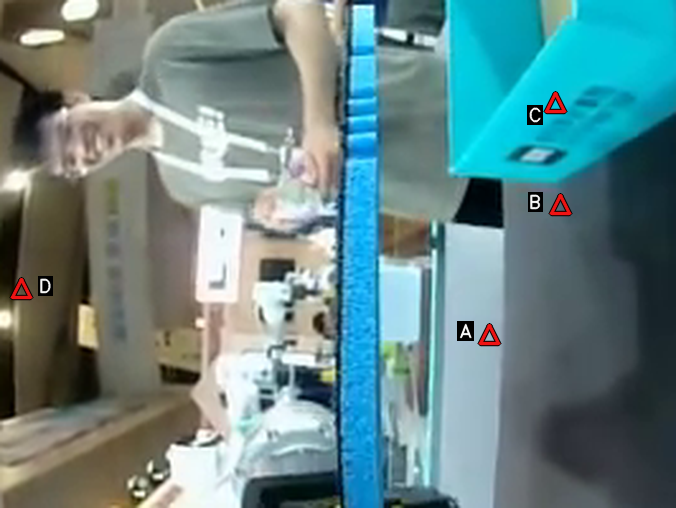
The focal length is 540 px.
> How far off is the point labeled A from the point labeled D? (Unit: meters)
Around 6.73m.
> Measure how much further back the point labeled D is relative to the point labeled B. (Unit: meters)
5.57m, approximately.
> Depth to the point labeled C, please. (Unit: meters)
Depth: 0.40m.
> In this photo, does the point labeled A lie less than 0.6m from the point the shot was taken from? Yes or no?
no
